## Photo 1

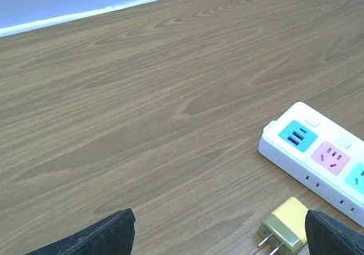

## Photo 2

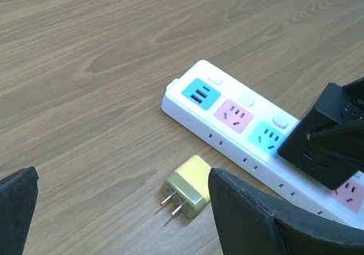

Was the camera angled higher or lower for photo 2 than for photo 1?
lower
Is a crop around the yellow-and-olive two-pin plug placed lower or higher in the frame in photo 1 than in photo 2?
lower
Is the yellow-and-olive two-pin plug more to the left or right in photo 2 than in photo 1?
left
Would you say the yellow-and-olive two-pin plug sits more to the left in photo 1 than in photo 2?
no
